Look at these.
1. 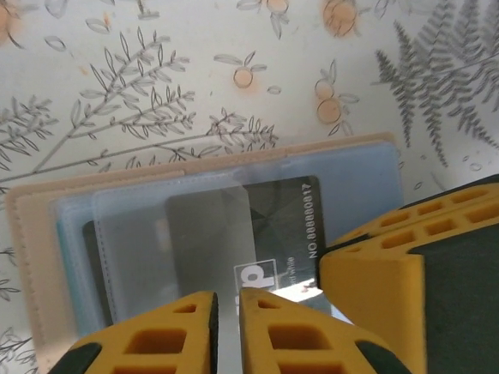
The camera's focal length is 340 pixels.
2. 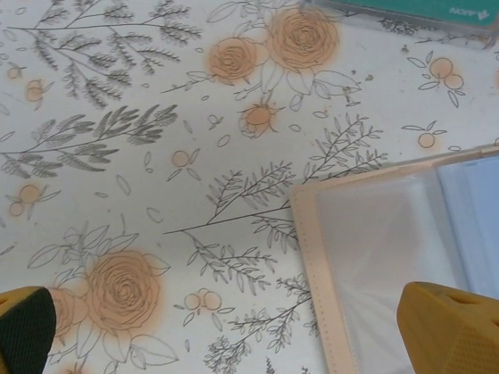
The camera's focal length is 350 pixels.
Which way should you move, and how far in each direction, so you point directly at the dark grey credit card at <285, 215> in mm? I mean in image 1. 20 mm right, 9 mm up
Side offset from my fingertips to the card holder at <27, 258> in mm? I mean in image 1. 67 mm left
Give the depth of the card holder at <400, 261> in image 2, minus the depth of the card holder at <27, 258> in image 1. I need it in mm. 64 mm
